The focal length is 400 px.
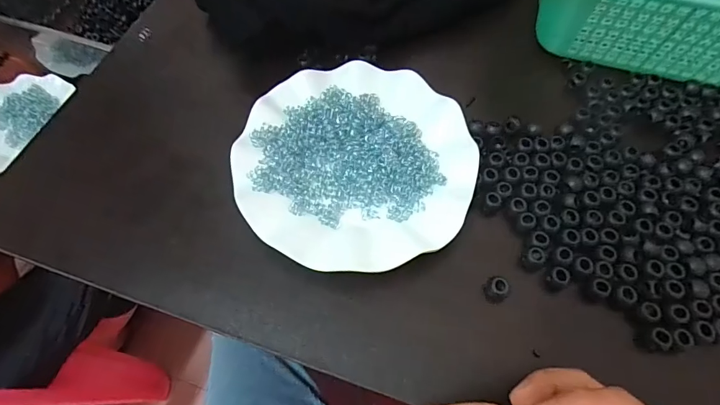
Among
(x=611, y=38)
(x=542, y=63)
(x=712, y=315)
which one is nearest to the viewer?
(x=712, y=315)

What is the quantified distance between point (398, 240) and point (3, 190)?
1.129 ft

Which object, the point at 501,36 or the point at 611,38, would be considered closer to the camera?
the point at 611,38

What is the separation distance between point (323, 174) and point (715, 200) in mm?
300

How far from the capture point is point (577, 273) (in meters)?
0.283

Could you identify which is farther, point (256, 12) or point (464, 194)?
point (256, 12)

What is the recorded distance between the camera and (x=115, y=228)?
320mm

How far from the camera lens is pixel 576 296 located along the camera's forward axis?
294 millimetres

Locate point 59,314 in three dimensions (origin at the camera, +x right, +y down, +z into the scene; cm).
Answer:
(-45.5, 17.0, 61.1)

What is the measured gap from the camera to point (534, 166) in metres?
0.323

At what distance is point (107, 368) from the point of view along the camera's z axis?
29.65 inches

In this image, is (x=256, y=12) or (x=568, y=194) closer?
(x=568, y=194)

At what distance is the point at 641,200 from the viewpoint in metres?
0.307

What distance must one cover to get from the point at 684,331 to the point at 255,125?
33.8 centimetres

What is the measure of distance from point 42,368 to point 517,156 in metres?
0.727

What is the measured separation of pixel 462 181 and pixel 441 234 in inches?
1.88

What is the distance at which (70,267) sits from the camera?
309 millimetres

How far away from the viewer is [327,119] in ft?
1.101

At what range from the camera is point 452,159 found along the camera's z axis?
12.56 inches

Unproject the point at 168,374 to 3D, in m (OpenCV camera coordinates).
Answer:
(-0.433, 0.388, 0.913)

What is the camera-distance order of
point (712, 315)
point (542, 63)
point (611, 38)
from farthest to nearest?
point (542, 63)
point (611, 38)
point (712, 315)

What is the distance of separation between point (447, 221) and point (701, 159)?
21.4 cm

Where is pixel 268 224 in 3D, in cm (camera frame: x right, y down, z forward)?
(-6.8, 1.6, 29.8)
